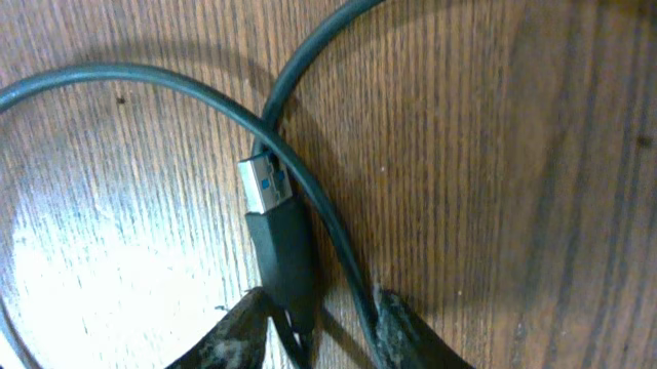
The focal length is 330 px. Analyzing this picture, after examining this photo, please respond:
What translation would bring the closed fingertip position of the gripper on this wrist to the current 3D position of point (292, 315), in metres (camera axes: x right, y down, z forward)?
(-0.009, 0.002, -0.003)

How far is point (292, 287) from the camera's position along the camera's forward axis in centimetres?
8.9

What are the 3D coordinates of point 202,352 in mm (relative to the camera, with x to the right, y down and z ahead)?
(-22, 30, 59)

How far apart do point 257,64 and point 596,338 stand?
4.91 inches

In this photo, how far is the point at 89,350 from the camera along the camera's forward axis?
105 millimetres

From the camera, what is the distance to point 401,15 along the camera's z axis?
0.08m

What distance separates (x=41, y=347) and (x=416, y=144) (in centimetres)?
13.2

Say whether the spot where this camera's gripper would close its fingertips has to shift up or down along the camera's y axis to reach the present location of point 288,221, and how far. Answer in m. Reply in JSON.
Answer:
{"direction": "up", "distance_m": 0.025}

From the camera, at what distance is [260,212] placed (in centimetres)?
8.4

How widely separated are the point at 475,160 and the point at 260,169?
56mm

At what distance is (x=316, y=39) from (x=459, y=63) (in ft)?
0.12

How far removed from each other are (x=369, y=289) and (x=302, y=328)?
0.072 feet

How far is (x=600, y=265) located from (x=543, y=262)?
0.052 ft

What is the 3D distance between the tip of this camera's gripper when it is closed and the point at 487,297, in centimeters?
4.7

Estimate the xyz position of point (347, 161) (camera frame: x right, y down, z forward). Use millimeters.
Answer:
(6, -6, 88)

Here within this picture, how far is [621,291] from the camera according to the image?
9.4cm

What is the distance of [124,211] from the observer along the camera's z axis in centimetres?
9.4

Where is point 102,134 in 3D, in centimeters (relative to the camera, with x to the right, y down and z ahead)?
(-6.0, -1.3, 8.9)

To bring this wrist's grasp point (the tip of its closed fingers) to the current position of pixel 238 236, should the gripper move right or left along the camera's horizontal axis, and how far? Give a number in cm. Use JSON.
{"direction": "left", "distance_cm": 2.4}

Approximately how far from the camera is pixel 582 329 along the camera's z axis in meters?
0.10

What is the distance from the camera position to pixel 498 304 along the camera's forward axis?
9.6cm

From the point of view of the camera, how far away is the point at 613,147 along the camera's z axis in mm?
85
